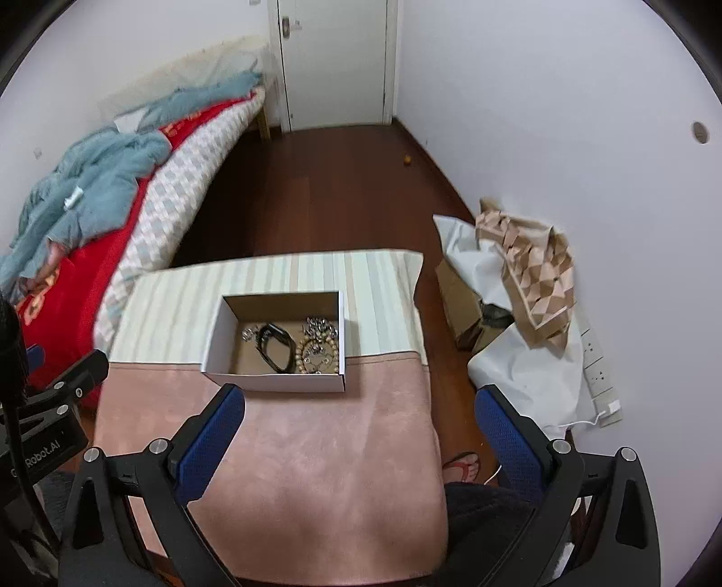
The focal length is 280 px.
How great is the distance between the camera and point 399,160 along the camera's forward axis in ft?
5.246

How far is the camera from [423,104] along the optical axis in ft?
4.468

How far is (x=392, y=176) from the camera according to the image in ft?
4.852

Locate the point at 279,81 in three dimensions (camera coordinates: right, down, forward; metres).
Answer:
(-0.612, -1.733, 1.545)

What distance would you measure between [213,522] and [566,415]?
2.601ft

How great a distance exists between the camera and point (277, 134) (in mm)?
1924

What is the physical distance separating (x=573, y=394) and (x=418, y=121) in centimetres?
178.5

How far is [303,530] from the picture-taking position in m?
0.256

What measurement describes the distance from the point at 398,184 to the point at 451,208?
33.1 cm

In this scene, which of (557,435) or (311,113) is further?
(311,113)

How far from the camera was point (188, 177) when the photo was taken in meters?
0.703

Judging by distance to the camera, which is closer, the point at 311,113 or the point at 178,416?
the point at 178,416

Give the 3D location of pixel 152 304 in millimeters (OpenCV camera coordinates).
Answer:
(-411, -6, 443)

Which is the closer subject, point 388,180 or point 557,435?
point 557,435

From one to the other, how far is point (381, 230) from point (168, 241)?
2.873ft

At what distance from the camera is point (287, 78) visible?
154.2cm

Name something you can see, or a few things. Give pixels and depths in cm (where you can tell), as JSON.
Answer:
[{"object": "power strip", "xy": [598, 361]}, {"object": "wristband", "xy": [275, 348], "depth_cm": 39.8}]

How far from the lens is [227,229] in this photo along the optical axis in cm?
122.5
